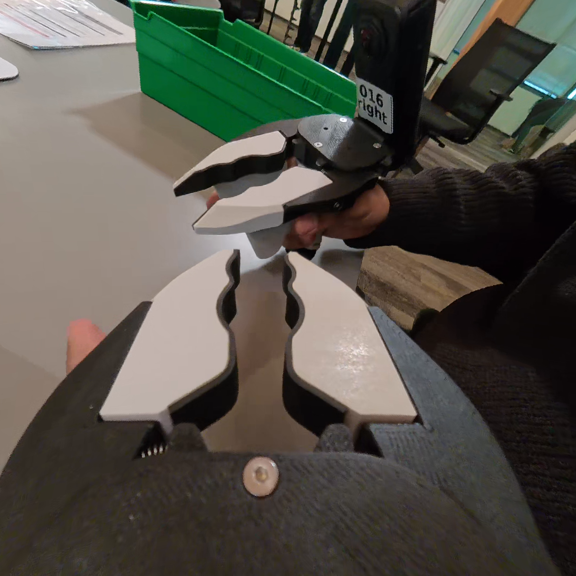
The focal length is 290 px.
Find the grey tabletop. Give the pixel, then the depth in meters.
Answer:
(29, 171), 0.244 meters

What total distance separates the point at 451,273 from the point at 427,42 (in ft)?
6.438

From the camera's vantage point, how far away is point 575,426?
18.4 cm

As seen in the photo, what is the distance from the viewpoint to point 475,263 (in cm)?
35.7

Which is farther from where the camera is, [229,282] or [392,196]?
[392,196]

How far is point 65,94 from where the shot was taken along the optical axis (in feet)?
1.106

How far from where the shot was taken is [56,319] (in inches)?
7.16

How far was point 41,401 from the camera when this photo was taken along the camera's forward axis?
15.4 centimetres

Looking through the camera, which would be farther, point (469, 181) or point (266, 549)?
point (469, 181)

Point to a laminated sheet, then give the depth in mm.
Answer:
[29, 15], 430 mm

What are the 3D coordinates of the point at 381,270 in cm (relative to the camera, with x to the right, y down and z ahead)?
(50.6, -10.5, 165.0)

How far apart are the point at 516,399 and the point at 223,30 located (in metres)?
0.651

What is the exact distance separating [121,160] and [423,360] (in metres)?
0.348

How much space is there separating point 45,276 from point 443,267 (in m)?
2.061

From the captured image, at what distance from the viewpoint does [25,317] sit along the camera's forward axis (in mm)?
175

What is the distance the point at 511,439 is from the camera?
198mm

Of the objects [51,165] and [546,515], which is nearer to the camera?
[546,515]

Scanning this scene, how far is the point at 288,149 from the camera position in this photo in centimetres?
22.5

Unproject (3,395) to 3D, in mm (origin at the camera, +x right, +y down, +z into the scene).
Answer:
(-152, 57, 149)
